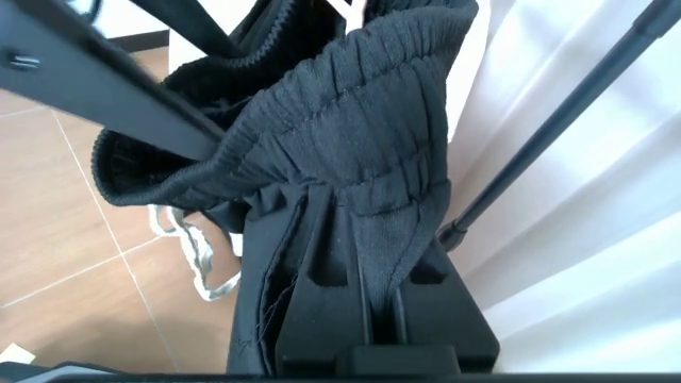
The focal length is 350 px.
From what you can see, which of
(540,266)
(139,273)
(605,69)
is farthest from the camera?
(139,273)

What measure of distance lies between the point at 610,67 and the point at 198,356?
1.197 m

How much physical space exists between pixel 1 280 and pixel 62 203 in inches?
12.01

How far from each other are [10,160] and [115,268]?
0.637 metres

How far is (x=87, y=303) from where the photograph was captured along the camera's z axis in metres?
1.065

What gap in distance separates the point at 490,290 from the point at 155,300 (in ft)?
3.516

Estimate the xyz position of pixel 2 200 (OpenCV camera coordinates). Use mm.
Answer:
(-1183, 25, 1178)

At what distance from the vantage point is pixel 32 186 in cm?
123.9

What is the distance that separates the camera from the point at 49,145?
136.1cm

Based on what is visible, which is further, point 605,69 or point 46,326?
point 46,326

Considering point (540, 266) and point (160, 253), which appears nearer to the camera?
point (540, 266)

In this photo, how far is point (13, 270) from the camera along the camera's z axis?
3.479ft

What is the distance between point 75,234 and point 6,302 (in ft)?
0.860

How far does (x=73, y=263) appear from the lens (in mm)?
1122

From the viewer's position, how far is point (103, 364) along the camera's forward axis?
38.11 inches

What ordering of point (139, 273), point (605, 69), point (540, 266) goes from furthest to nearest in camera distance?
point (139, 273), point (540, 266), point (605, 69)

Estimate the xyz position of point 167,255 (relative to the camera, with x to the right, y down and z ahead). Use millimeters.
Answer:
(-618, 227, 1225)

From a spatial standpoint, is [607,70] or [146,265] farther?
[146,265]

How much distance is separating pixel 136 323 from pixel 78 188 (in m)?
0.599

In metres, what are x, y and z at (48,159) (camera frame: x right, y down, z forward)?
(-1.147, -0.135, 1.324)

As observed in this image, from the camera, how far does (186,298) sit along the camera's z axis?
1.156 m

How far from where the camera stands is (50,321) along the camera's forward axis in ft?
3.311

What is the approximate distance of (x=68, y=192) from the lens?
4.161 ft
